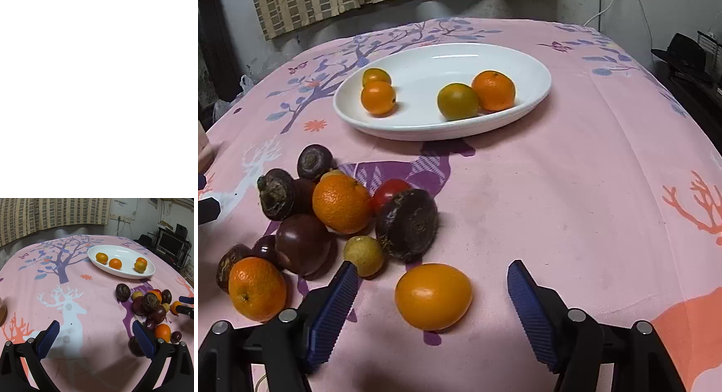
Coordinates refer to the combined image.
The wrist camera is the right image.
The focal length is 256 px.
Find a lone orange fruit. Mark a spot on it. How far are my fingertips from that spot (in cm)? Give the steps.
Where the fingertips would meet: at (435, 269), depth ~ 12.9 cm
Lone orange fruit: at (432, 296), depth ~ 11.1 cm
Ahead = object depth - fingertip depth = 11.1 - 12.9 = -1.8 cm
Right of the fingertips ~ -0.1 cm
Down from the fingertips ~ 0.8 cm
Distance = sqrt(ahead**2 + right**2 + down**2) = sqrt((-1.8)**2 + (-0.1)**2 + 0.8**2) = 2.0 cm
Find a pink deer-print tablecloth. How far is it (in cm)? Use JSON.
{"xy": [576, 206], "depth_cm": 15.8}
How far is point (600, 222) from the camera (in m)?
0.15
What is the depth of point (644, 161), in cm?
16.9
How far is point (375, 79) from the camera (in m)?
0.28
